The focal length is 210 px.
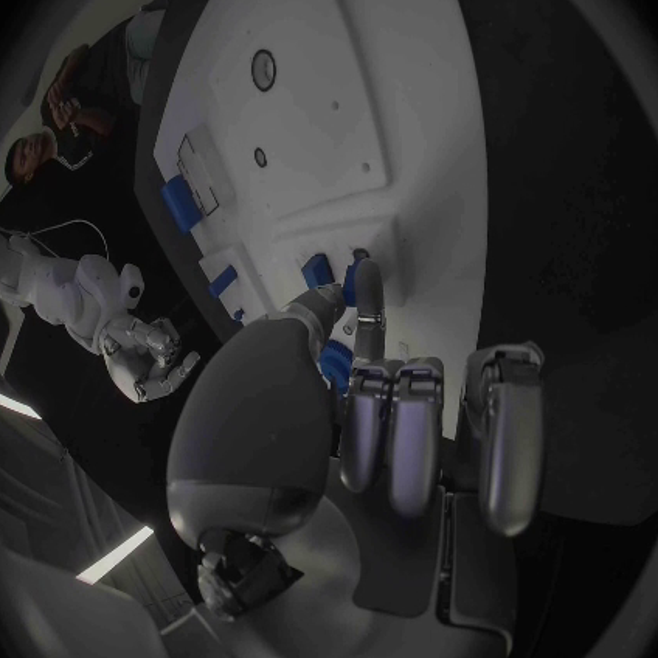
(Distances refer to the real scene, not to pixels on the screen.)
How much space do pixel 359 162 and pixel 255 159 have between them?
100mm

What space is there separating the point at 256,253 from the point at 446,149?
0.714ft

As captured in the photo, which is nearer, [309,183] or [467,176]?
[467,176]

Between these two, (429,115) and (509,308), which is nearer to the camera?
(429,115)

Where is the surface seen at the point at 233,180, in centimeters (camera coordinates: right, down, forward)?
(-10.2, -12.7, 19.4)

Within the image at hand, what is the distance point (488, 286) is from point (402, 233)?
71mm

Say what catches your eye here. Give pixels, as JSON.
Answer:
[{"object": "small blue peg", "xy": [349, 281]}]

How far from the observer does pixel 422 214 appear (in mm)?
125

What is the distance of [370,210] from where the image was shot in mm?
139

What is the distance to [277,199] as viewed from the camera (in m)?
0.176

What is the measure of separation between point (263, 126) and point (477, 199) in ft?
0.520

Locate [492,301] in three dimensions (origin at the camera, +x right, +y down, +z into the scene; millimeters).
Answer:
(125, -18, 132)

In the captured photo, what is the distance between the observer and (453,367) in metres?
0.185

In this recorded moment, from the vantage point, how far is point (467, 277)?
0.130 metres

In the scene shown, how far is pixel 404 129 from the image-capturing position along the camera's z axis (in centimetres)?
9.8

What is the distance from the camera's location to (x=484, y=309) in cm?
14.0

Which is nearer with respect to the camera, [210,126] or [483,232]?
[483,232]

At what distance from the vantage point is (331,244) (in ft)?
0.571
